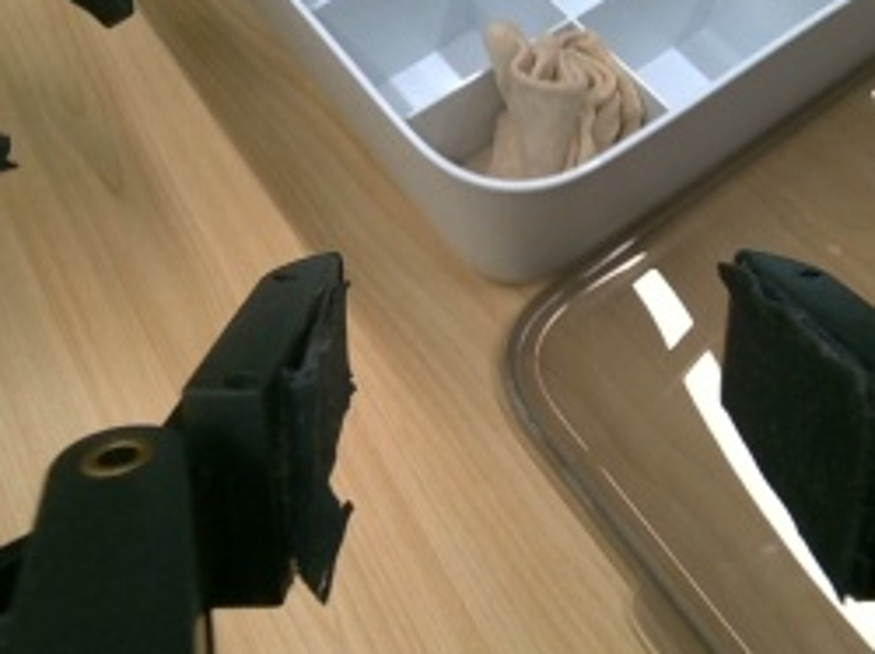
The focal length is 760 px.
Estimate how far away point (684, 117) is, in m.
0.226
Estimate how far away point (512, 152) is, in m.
0.268
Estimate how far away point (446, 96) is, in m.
0.253
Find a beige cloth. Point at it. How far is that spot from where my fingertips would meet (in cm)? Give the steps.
Where the fingertips would meet: at (531, 299), depth ≈ 11.2 cm
Beige cloth: at (572, 103), depth ≈ 24.3 cm
Forward = object depth − fingertip depth = 24.3 − 11.2 = 13.1 cm
Right of the fingertips ≈ 2.3 cm
Down from the fingertips ≈ -5.5 cm
Distance = √(forward² + right² + down²) = √(13.1² + 2.3² + (-5.5)²) = 14.4 cm
